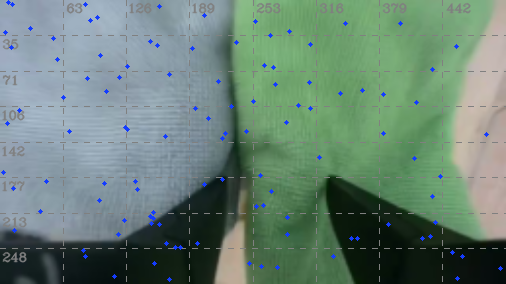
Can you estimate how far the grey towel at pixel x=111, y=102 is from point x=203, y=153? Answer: From point x=203, y=153 to the grey towel at pixel x=111, y=102 it is 3.8 centimetres.
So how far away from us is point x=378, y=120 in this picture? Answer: Looking through the camera, point x=378, y=120 is about 12.3 centimetres away.
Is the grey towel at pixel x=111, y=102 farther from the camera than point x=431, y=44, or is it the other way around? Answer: For the grey towel at pixel x=111, y=102 versus point x=431, y=44, the deeper object is point x=431, y=44.
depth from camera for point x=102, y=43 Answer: Point x=102, y=43 has a depth from the camera of 9.1 centimetres.
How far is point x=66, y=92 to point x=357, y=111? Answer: distance from point x=66, y=92 to point x=357, y=111 is roughly 11.9 centimetres
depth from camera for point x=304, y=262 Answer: The distance from the camera to point x=304, y=262 is 10.4 centimetres.
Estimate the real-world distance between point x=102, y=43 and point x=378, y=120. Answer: The actual distance between point x=102, y=43 and point x=378, y=120 is close to 12.1 centimetres.
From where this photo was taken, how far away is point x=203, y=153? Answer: The range from the camera to point x=203, y=153 is 8.8 centimetres.
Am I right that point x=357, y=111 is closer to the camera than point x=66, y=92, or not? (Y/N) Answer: N
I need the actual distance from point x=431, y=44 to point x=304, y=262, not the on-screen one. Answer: The vector from point x=431, y=44 to point x=304, y=262 has a length of 12.8 centimetres.
